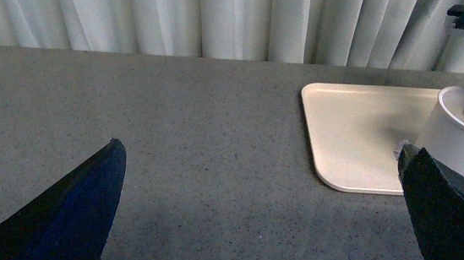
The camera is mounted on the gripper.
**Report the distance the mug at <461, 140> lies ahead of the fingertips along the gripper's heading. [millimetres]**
Still 194mm.

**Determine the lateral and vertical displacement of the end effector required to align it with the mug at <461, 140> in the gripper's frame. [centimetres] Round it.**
Go 23cm right and 16cm down.

